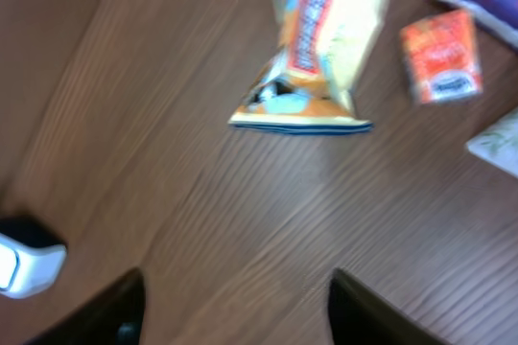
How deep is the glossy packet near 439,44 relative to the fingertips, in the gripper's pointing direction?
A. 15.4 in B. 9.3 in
B
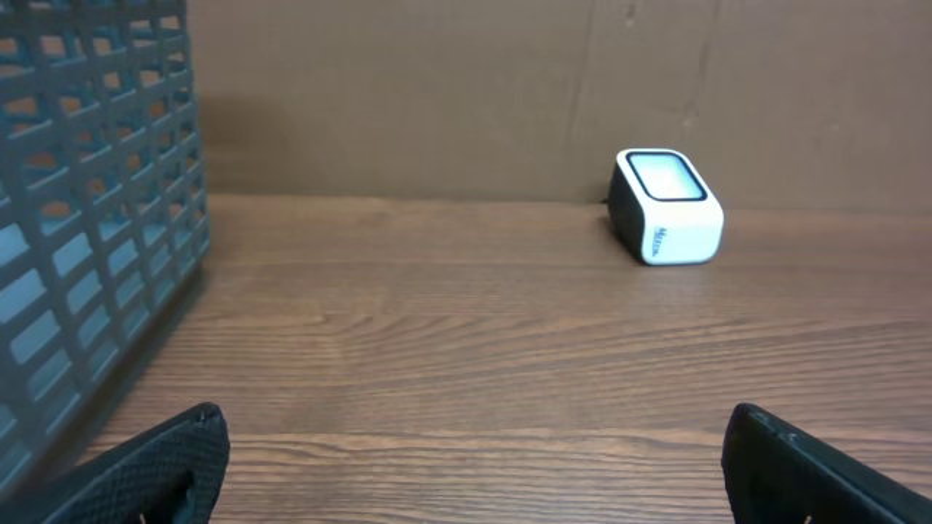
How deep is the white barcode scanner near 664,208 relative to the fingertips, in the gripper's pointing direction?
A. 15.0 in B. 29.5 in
A
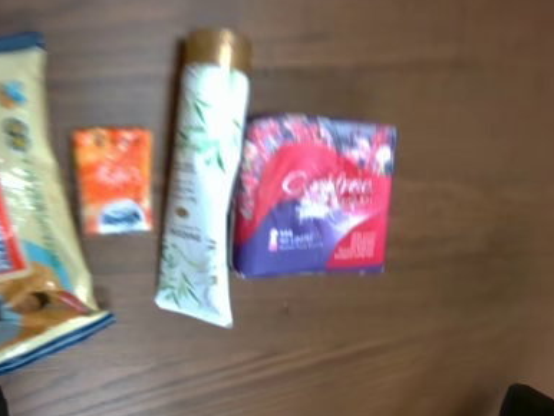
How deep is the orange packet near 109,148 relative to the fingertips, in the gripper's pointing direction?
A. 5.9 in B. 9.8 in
B
